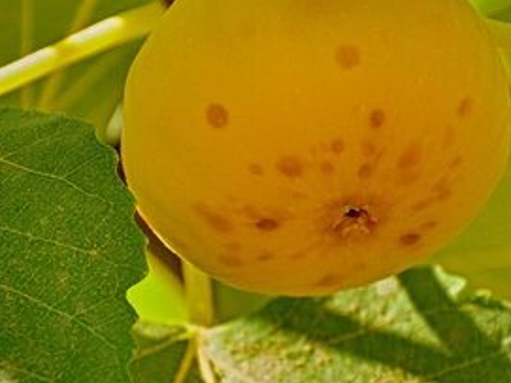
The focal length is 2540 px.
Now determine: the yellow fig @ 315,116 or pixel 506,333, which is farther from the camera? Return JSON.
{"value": "pixel 506,333"}
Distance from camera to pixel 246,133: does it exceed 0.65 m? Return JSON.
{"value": false}
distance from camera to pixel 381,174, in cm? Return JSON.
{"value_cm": 28.2}
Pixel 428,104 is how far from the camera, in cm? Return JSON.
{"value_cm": 27.9}
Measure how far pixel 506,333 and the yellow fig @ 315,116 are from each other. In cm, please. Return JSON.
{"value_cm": 6.7}
